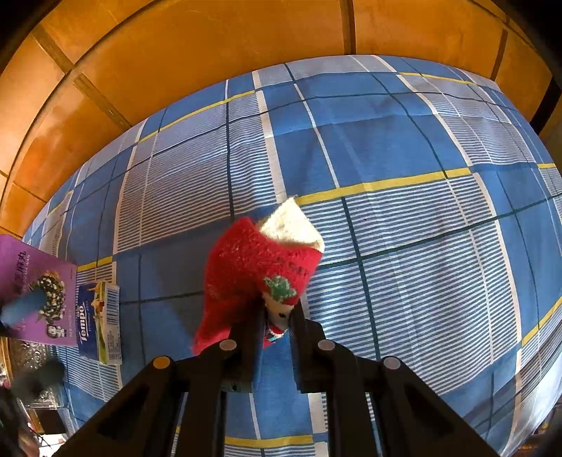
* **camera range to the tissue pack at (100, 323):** 5.3in
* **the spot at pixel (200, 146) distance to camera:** 7.4in
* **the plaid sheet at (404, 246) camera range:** 4.8in
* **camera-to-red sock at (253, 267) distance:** 4.0in
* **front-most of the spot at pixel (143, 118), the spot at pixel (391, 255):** the spot at pixel (391, 255)
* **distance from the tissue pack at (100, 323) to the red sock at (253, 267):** 6.4in
